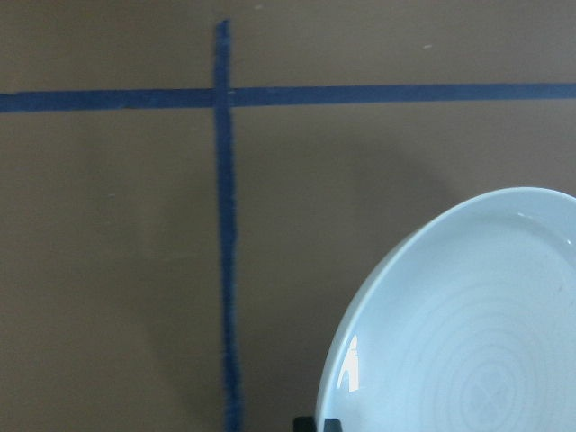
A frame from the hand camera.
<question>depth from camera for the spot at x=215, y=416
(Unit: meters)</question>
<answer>roughly 0.222 m</answer>
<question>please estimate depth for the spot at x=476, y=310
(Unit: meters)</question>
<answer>roughly 0.189 m</answer>
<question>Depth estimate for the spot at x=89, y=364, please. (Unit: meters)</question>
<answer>roughly 0.210 m</answer>
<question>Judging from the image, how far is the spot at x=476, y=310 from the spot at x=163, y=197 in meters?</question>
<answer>roughly 0.160 m</answer>
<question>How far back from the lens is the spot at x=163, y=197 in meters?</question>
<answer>roughly 0.214 m</answer>
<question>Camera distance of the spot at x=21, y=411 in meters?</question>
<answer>roughly 0.204 m</answer>
